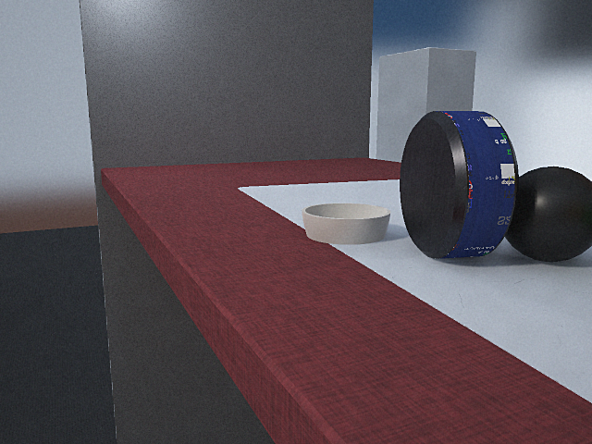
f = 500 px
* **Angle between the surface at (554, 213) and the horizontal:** 77 deg
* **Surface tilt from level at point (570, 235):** 77 deg
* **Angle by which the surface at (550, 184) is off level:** 44 deg
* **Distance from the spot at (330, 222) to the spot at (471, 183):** 10 cm
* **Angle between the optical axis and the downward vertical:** 78 deg
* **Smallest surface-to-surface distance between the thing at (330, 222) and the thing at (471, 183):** 1 cm
